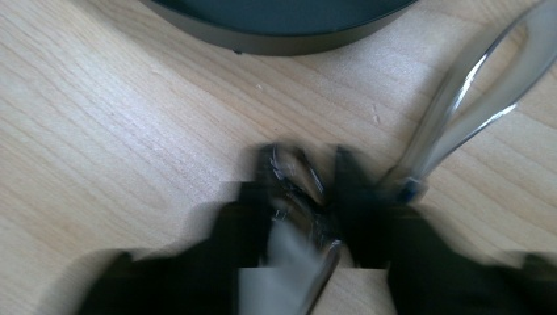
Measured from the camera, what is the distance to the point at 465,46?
4.28 inches

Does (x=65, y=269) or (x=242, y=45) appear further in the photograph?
(x=65, y=269)

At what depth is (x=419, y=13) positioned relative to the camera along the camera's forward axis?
0.350 ft

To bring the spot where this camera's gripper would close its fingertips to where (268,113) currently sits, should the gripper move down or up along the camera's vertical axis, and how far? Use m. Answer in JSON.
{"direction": "up", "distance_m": 0.024}

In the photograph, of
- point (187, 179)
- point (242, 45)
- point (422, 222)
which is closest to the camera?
point (422, 222)

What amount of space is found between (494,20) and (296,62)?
0.252 feet

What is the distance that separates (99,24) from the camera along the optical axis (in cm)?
10.6

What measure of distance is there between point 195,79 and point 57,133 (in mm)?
59

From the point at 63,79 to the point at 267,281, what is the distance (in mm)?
107

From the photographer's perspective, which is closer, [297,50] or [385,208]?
[385,208]

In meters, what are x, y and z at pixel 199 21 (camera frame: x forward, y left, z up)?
(0.078, 0.022, 0.037)

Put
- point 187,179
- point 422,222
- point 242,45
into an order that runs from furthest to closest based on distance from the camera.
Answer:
point 187,179, point 242,45, point 422,222

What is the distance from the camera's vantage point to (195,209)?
4.58 inches

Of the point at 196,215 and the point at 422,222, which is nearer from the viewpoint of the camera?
the point at 422,222

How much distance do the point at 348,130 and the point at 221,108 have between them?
5.0 centimetres

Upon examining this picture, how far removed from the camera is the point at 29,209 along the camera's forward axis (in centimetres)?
11.6

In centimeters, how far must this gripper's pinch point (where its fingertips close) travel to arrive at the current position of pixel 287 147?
1.3

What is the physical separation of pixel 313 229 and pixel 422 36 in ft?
0.273

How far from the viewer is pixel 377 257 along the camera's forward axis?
0.224 ft

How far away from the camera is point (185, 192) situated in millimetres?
115

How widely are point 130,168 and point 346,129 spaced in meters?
0.087

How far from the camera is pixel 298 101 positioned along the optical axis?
0.111 meters

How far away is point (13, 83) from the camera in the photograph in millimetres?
108

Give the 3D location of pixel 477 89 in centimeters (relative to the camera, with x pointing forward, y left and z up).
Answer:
(11.1, -7.8, 2.6)

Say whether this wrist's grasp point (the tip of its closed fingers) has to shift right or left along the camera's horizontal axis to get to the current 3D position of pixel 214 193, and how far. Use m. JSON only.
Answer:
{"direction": "left", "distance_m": 0.034}

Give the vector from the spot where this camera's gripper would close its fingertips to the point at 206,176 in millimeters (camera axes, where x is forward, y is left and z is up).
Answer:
(2, 37, -1)

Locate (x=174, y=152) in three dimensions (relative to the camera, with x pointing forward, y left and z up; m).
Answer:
(0.113, 0.041, 0.002)
